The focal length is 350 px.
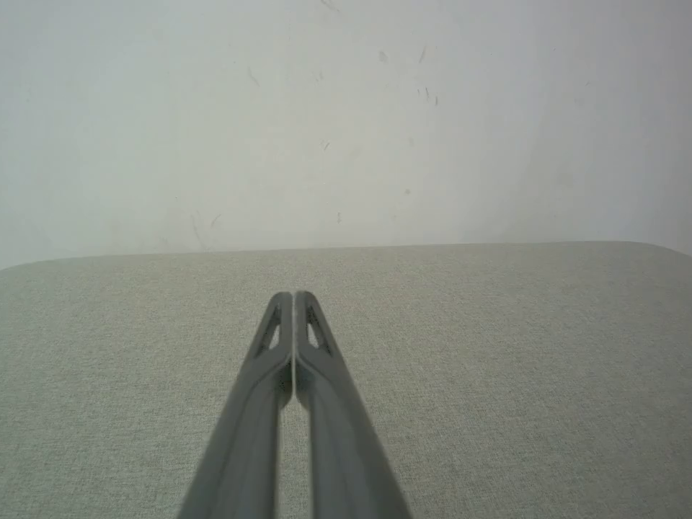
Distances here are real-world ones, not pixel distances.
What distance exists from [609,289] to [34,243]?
856 mm

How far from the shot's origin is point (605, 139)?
2.235ft

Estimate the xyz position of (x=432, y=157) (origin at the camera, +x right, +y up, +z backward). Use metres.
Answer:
(0.150, 0.179, -0.634)

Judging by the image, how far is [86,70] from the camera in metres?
0.456

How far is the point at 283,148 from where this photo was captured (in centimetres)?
57.2

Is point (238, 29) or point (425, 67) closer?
point (238, 29)

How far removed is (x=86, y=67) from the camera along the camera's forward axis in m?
0.454

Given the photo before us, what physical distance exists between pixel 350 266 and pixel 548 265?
24.2 cm

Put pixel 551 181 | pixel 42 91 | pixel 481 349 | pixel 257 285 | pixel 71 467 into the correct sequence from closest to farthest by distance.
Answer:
pixel 71 467 → pixel 481 349 → pixel 257 285 → pixel 42 91 → pixel 551 181

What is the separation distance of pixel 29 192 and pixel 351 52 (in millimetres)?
566

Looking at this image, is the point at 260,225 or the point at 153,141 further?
the point at 260,225

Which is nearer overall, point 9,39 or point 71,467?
point 71,467

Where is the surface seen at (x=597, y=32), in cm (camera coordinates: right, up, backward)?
(40.3, 36.4, -58.2)

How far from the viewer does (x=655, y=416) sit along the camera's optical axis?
0.898ft

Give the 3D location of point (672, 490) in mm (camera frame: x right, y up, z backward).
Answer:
(203, -144, -231)

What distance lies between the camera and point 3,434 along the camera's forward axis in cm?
21.4

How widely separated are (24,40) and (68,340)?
44.3 centimetres

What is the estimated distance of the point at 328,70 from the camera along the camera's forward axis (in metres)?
0.528

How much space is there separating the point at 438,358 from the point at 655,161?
0.732 metres

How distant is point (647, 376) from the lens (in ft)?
0.998

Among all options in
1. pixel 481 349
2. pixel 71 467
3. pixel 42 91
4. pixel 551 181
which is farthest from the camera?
pixel 551 181

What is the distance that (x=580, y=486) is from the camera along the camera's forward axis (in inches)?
8.98

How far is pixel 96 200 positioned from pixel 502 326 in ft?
2.036
